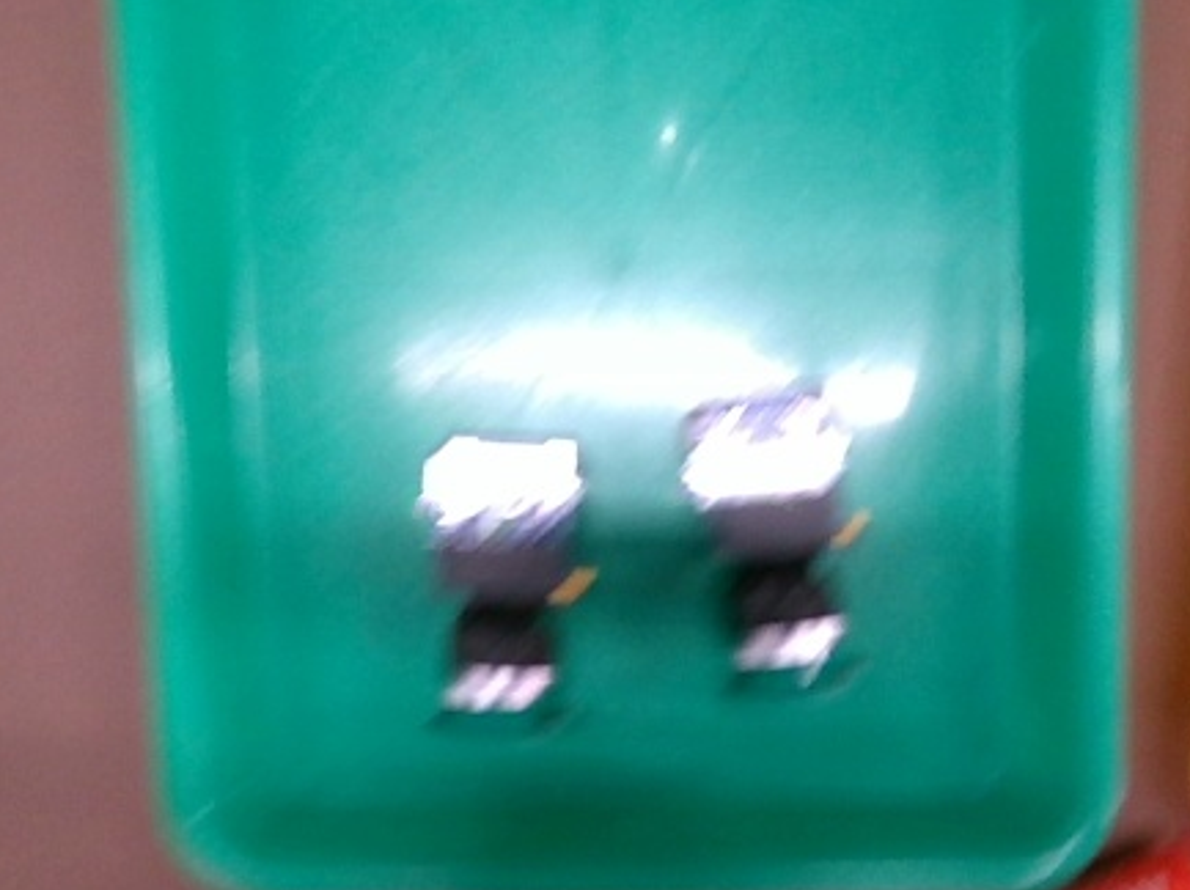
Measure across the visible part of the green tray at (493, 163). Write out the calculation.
Actual span ≈ 25.0 cm
Opposite edges: (136, 394), (1125, 394)
Span in pixels = 1125 − 136 = 989 px
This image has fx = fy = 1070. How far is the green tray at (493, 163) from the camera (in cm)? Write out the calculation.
Depth = focal length × actual span / span in pixels = 1070 × 25.0 / 989 = 27.0 cm
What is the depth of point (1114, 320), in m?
0.260
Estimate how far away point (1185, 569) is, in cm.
28.5
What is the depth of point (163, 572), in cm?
27.8
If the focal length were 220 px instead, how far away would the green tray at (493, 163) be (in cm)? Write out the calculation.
Depth = focal length × actual span / span in pixels = 220 × 25.0 / 989 = 5.6 cm
